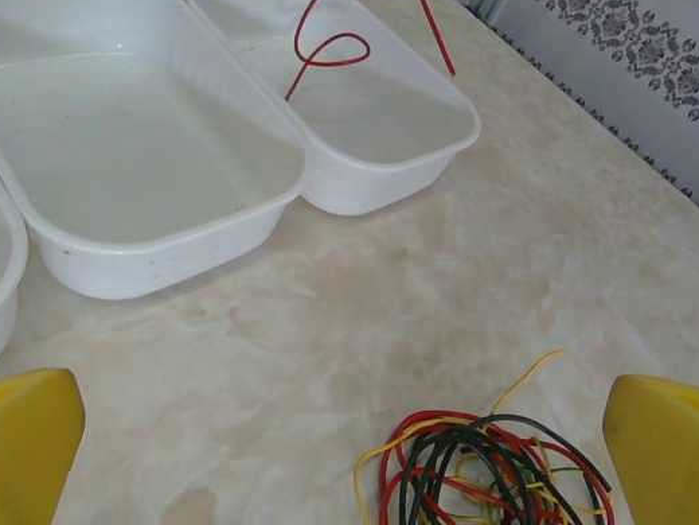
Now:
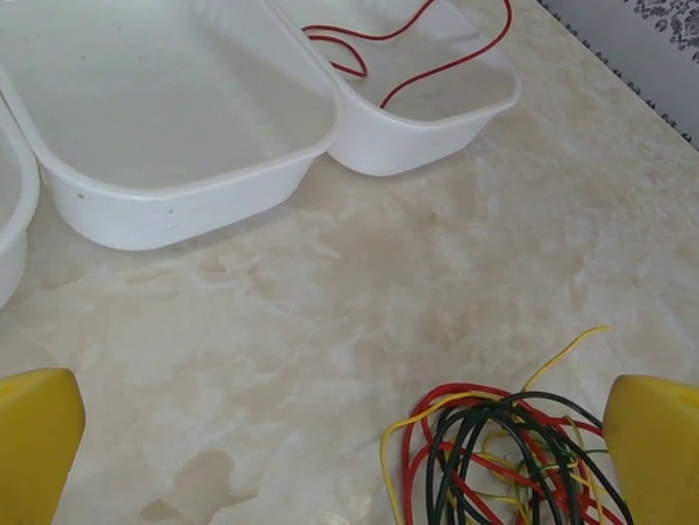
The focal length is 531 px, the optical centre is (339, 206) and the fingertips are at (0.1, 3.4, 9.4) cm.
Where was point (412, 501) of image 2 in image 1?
out of view
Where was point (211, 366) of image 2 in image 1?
[194, 407]
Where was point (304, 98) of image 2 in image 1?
[274, 148]
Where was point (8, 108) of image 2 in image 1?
out of view
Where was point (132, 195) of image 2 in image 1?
[115, 250]
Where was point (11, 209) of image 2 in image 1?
[2, 268]
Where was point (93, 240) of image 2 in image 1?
[79, 292]
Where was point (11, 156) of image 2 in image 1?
[0, 217]
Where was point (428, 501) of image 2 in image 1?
[401, 524]
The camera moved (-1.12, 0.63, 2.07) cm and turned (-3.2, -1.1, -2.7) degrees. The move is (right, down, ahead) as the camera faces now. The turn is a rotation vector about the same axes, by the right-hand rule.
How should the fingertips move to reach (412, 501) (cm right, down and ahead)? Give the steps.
Same point in image 1: out of view, so can't triangulate
Estimated depth: about 24.2 cm
Right of the camera: about 3.4 cm
Down from the camera: about 13.6 cm
Offset = (right, down, depth) - fingertips = (3.4, 13.6, 24.2) - (0.1, 3.4, 9.4) = (3.3, 10.2, 14.8) cm
Would the fingertips close on that exact spot? no
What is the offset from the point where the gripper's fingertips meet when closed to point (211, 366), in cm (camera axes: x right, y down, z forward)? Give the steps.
Same point in image 1: (194, 407)
Lens distortion: small
Corrected for the turn = (194, 407) rotated by (3.2, 1.1, 2.7) degrees = (199, 366)
Parallax in x = 199 - 211 = -12 px
Pixels from centre = 199 - 339 = -140 px
Depth = (focal length * move right - pixels from centre * move ahead) / parallax = (531 * (-1.12) - (-140) * 2.07) / (-12) = (-594.72 - (-289.8)) / (-12) = -304.92 / (-12) = 25.4 cm
Right of the camera = (x - centre x) * depth / focal length = (211 - 339) * 25.4 / 531 = -6.1 cm
Down from the camera = (y - centre y) * depth / focal length = (366 - 206) * 25.4 / 531 = 7.7 cm
Offset = (right, down, depth) - fingertips = (-6.1, 7.7, 25.4) - (0.1, 3.4, 9.4) = (-6.2, 4.3, 16.0) cm
Would the fingertips close on that exact spot? no
